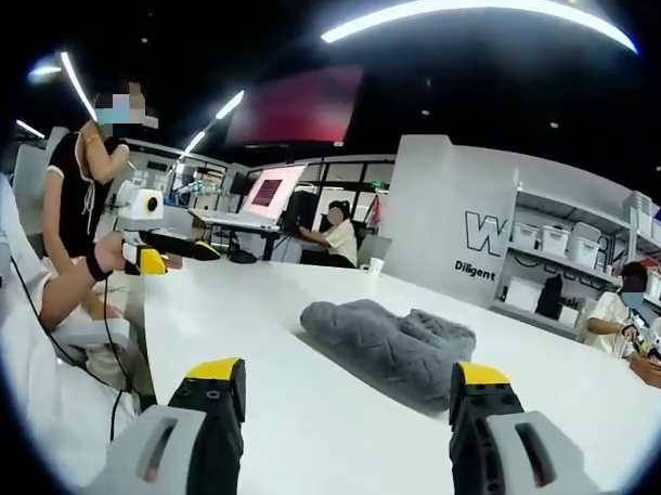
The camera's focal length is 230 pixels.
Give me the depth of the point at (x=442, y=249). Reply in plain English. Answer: The range from the camera to the point at (x=442, y=249) is 259.8 centimetres.
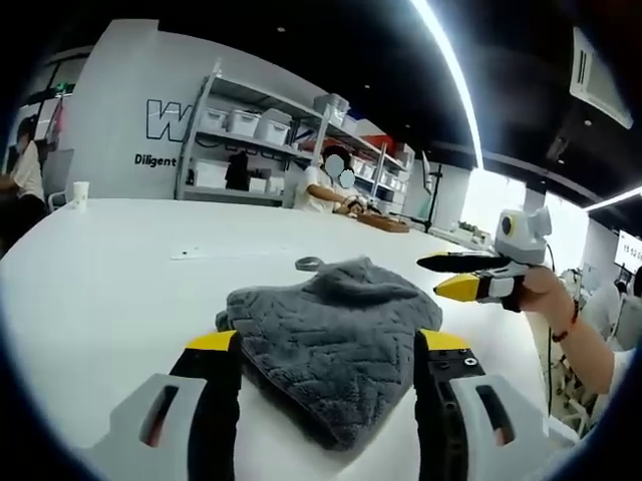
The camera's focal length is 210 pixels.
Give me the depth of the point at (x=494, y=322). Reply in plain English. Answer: The range from the camera to the point at (x=494, y=322) is 33.9 centimetres.
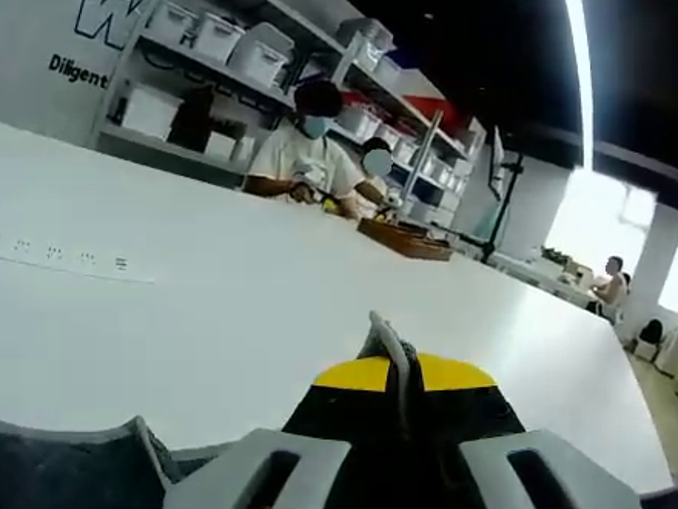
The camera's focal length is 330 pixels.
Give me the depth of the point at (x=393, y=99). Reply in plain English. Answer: The range from the camera to the point at (x=393, y=99) is 285.3 centimetres.
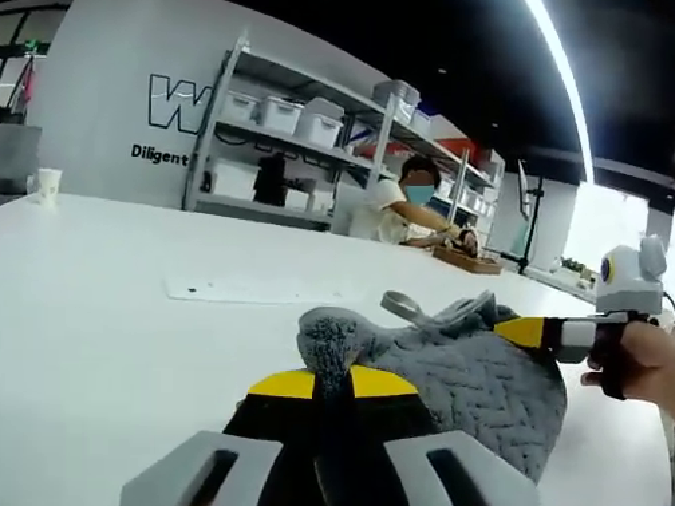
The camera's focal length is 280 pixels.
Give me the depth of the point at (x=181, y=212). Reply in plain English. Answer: The range from the camera to the point at (x=181, y=212) is 74.0 centimetres.
